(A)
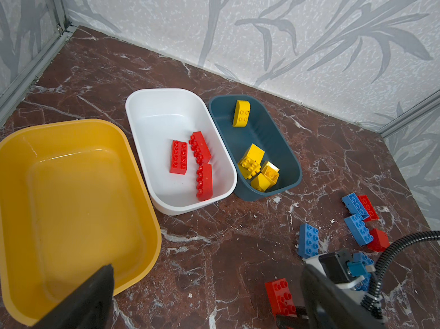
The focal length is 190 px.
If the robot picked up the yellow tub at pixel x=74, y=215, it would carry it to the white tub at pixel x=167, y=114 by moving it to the right in the frame.
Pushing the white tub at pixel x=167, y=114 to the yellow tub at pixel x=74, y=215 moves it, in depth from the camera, closer
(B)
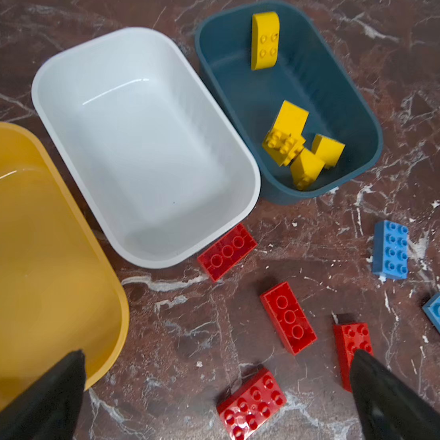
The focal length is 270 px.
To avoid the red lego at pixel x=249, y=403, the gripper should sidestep left.
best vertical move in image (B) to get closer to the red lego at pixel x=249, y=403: down
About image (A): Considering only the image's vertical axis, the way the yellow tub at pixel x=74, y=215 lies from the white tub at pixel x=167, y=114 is down.
